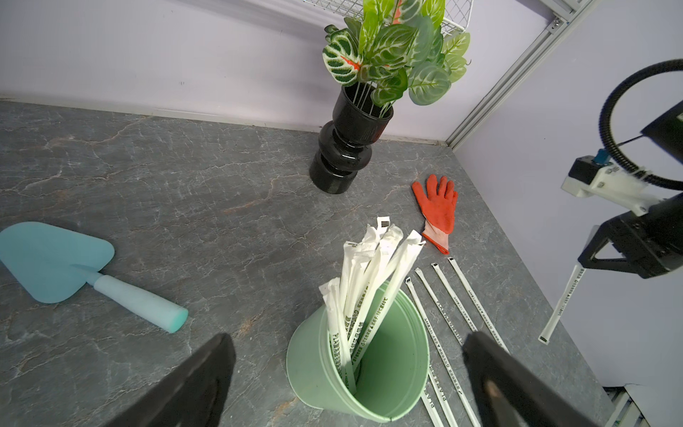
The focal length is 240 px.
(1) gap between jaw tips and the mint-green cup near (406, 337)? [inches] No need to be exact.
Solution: Approx. 6 inches
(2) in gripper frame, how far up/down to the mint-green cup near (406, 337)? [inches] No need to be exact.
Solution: Down: 5 inches
